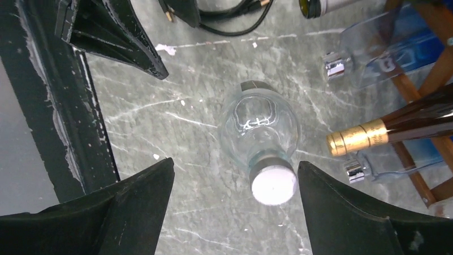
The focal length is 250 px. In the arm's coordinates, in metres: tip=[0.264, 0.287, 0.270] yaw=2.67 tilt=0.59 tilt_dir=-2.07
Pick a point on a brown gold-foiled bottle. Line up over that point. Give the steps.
Brown gold-foiled bottle: at (441, 114)
Where the gripper would land: (238, 102)
Error right in the picture: about 0.213 m
Error up in the picture: about 0.008 m, ignoring height (the point only appears below the landing spot because of the viewpoint)
Picture right, in the arm's axes = (cos(yaw), sin(yaw)) = (cos(2.67), sin(2.67)) = (-0.891, 0.454)
Picture up, in the arm's axes = (-sin(yaw), cos(yaw)) = (-0.454, -0.891)
Move = error right * picture right + error up * picture up = 0.213 * (-0.891, 0.454) + 0.008 * (-0.454, -0.891) = (-0.193, 0.090) m
Target = tip + move = (0.264, 0.287) + (-0.193, 0.090) = (0.071, 0.377) m
Length of the move = sqrt((-0.193)^2 + 0.090^2) = 0.213 m
Lined up before the move (within 0.02 m)? 0.213 >= 0.02, so no
